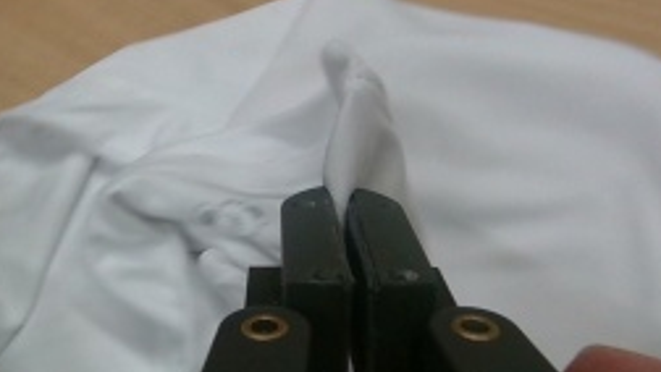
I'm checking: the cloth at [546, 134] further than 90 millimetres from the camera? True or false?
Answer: true
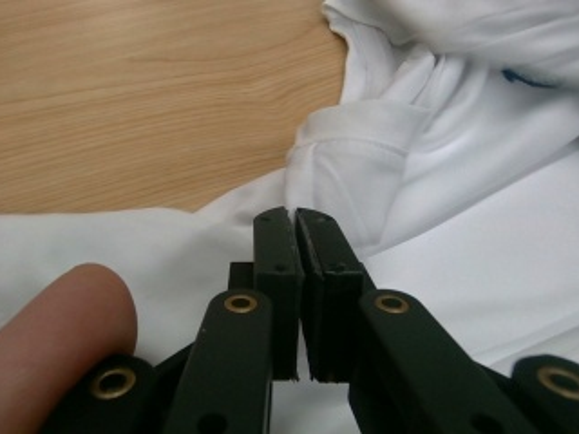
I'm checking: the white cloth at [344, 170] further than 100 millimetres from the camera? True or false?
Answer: true
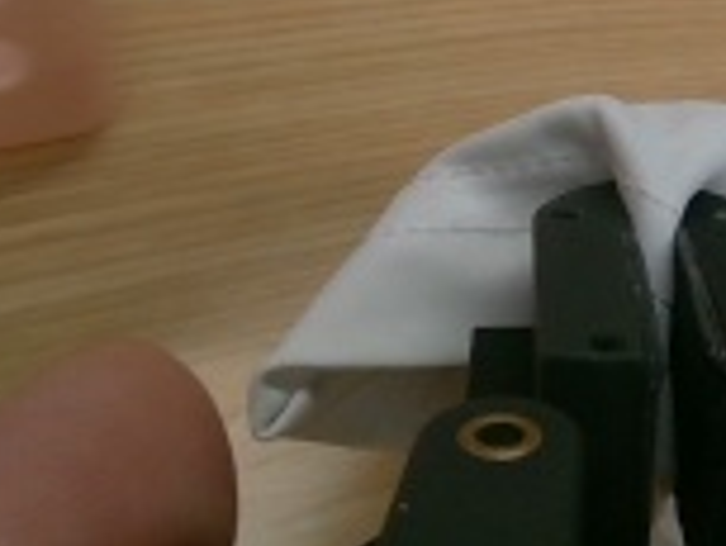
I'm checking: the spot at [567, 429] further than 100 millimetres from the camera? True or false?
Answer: false
